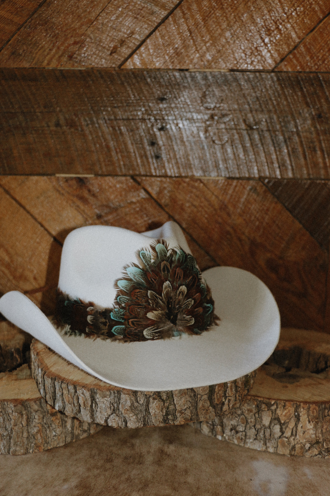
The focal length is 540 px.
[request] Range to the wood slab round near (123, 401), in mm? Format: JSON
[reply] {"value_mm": 687}
